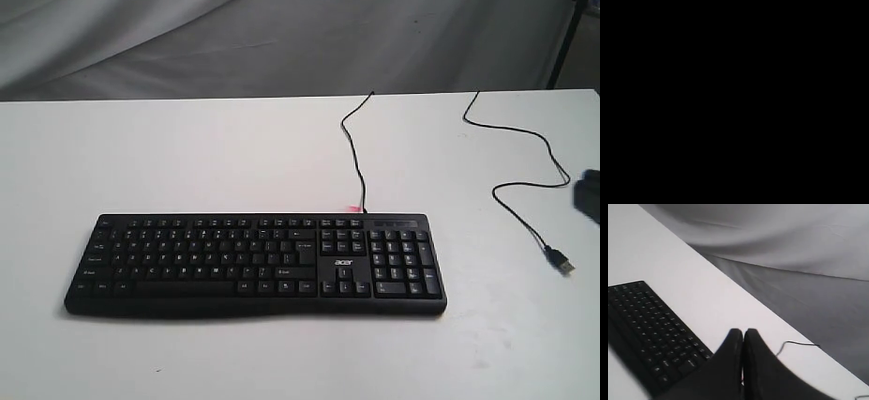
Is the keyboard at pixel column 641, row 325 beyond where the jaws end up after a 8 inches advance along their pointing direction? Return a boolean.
True
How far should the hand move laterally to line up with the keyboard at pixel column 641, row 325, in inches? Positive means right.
-7.6
